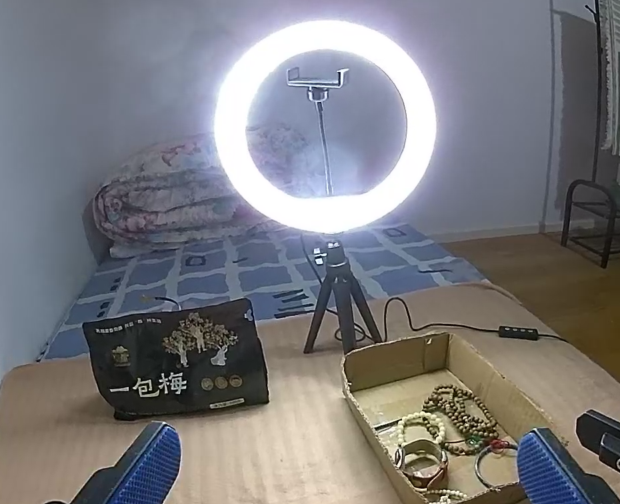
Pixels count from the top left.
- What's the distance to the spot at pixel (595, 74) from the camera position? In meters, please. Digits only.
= 1.90
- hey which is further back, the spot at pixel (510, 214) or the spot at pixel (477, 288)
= spot at pixel (510, 214)
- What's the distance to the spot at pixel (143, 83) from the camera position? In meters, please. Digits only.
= 1.48
